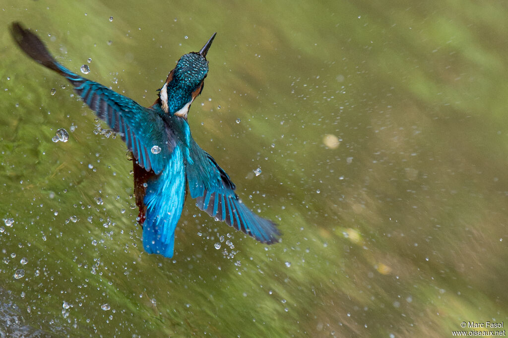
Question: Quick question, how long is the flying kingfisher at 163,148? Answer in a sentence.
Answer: The real-world length of the flying kingfisher at 163,148 comes to approximately 23.0 centimetres.

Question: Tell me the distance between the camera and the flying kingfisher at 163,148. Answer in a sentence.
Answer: Seen from the camera, the flying kingfisher at 163,148 lies at a depth of 45.9 centimetres.

